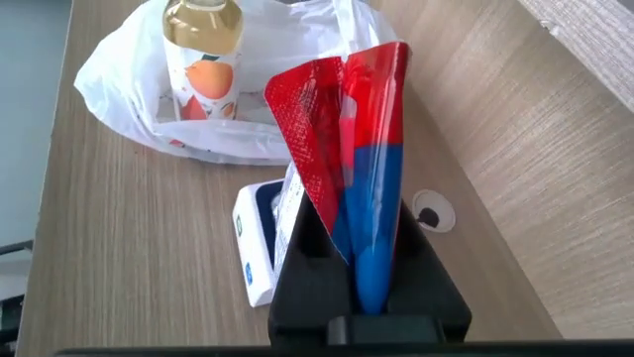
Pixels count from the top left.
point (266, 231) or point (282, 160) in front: Point (266, 231)
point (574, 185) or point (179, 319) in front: Point (179, 319)
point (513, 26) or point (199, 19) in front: Point (199, 19)
